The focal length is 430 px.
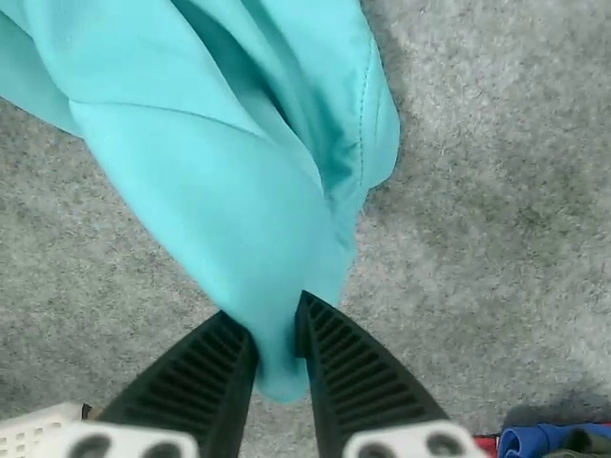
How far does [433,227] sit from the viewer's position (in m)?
0.218

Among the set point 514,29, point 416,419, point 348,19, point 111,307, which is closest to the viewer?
point 416,419

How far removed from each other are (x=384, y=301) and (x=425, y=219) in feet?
0.162

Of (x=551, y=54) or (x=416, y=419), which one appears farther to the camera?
(x=551, y=54)

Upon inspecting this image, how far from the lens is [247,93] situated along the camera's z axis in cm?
17.1

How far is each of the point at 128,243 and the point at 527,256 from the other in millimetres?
203

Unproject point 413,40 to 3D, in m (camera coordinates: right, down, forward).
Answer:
(0.043, -0.082, 0.187)

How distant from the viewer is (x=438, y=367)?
0.816 ft

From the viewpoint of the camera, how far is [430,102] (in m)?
0.197

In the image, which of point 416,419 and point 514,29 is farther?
point 514,29

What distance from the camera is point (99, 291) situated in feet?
0.726

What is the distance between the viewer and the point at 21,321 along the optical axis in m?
0.225

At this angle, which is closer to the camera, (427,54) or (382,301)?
(427,54)

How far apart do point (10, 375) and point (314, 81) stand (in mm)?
224

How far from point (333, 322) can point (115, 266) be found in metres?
0.148

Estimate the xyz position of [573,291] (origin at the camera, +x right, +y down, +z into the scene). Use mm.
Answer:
(140, 34, 234)

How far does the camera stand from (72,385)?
23.8 cm

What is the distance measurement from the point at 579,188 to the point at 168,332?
8.81 inches

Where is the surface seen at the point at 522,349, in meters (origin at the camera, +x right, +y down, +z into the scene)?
(0.118, 0.069, 0.246)

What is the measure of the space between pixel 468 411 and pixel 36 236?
0.845 ft

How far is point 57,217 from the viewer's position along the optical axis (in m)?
0.207

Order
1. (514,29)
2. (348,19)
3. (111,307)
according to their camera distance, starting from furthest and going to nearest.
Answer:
(111,307)
(514,29)
(348,19)

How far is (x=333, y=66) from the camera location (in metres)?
0.171
